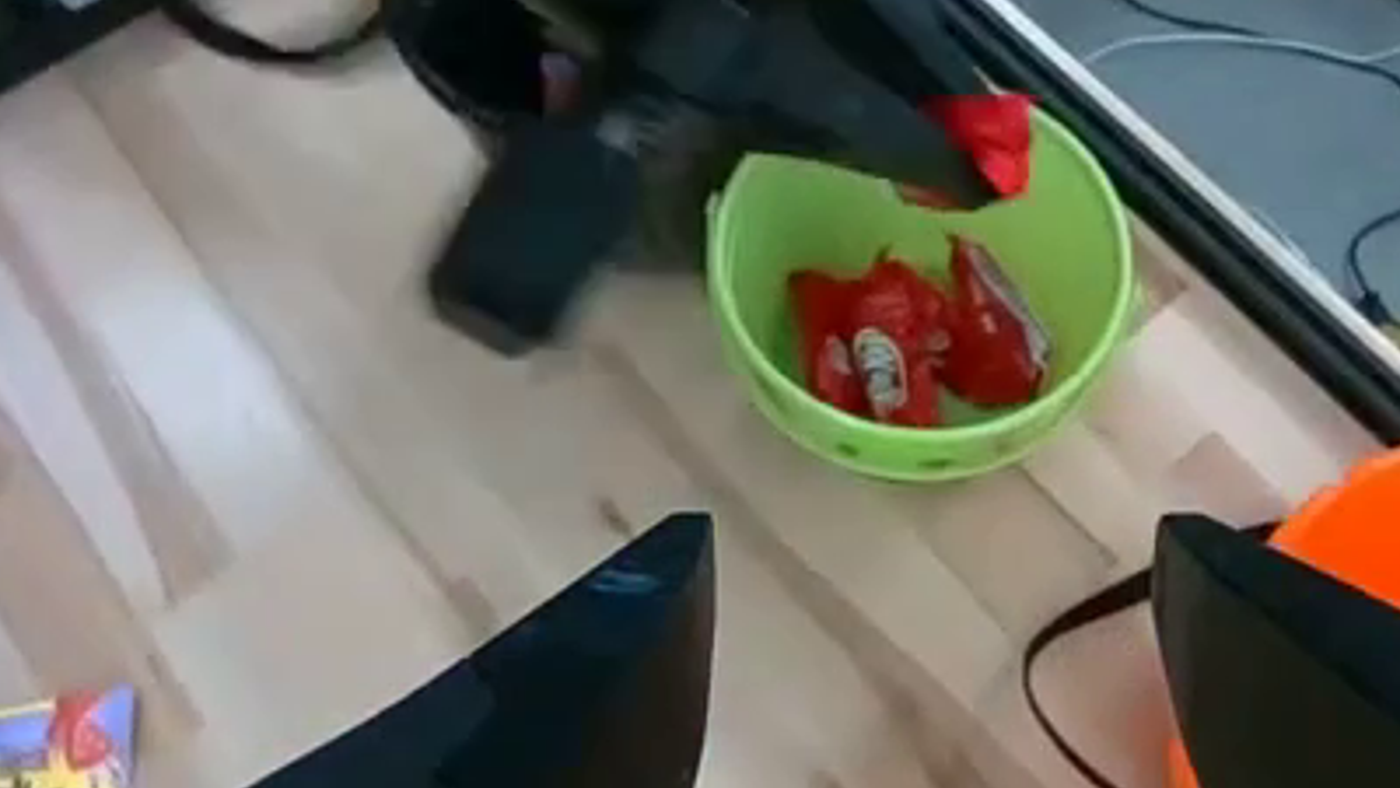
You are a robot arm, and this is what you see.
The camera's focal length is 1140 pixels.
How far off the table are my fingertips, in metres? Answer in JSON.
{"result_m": 0.361}
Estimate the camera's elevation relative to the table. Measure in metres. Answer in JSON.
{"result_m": 0.469}
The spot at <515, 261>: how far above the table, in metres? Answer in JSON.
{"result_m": 0.284}
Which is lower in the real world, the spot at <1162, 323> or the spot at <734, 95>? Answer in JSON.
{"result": "spot at <1162, 323>"}
